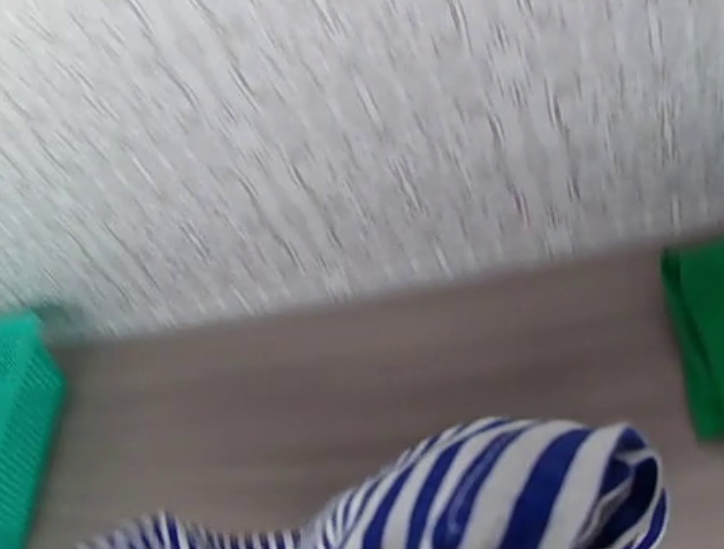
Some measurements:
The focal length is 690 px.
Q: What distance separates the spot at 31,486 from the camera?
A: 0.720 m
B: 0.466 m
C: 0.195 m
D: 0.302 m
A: A: 0.720 m
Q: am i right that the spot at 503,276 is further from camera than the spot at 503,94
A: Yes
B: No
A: A: Yes
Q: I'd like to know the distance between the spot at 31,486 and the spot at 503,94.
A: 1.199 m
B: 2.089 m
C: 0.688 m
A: C: 0.688 m
